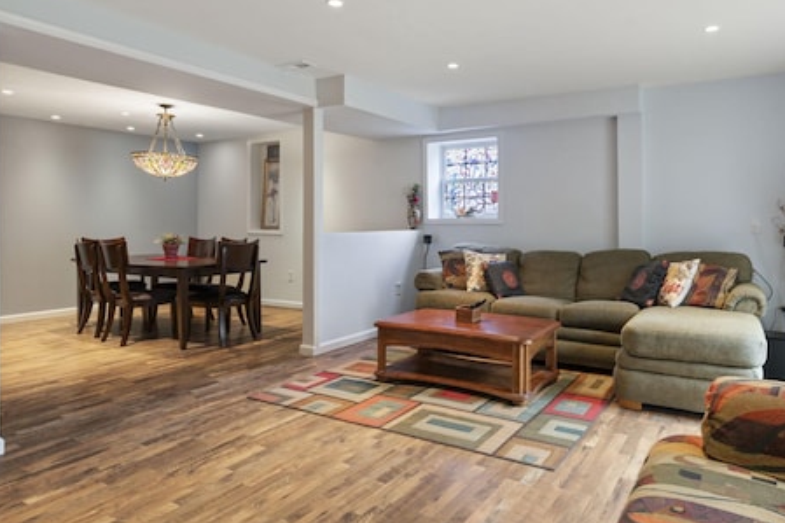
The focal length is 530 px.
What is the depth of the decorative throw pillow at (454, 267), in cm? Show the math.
Opposite edges: (451, 250), (455, 289)
Real size ≈ 38.1 cm
Size in pixels = √((455 − 451)² + (289 − 250)²) = 39 px
Depth = focal length × real size ÷ size in pixels = 530 × 38.1 ÷ 39 = 517.8 cm
